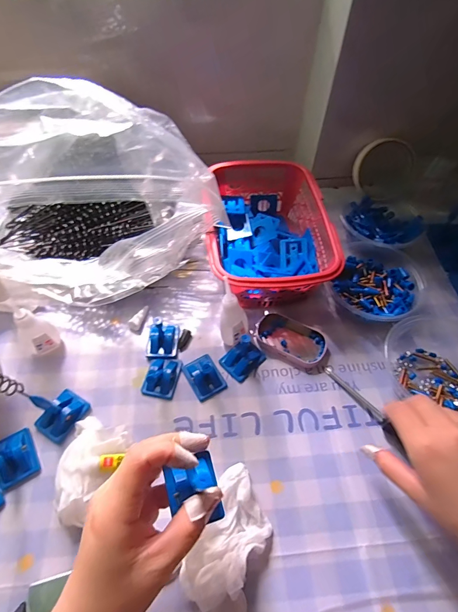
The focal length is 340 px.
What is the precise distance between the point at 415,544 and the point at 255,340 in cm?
23.2

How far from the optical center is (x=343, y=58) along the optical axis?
16.66 inches

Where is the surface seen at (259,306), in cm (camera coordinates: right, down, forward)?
(3.8, 0.1, 41.7)

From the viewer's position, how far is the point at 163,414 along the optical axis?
0.350m

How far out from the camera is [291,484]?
1.029ft

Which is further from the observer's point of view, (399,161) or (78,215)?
(399,161)

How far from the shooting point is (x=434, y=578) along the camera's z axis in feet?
0.903

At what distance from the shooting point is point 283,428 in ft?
1.125

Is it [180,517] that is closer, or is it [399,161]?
[180,517]

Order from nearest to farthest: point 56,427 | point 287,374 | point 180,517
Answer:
point 180,517 → point 56,427 → point 287,374

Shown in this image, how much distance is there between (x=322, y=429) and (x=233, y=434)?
0.089 metres

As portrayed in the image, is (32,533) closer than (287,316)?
Yes

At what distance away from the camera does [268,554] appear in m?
0.283

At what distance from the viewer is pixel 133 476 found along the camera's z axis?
0.661 ft

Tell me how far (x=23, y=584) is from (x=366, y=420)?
329mm

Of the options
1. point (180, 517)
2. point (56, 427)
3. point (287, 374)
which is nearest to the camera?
point (180, 517)

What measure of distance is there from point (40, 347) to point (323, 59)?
0.510m

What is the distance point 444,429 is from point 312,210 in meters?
0.294

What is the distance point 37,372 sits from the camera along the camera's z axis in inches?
14.55

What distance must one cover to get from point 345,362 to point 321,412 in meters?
0.068

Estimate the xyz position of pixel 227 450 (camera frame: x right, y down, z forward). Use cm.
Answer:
(-0.1, 14.0, 32.9)

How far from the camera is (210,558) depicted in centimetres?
26.6

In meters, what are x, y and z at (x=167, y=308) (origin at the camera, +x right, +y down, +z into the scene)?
(-0.076, 0.003, 0.425)
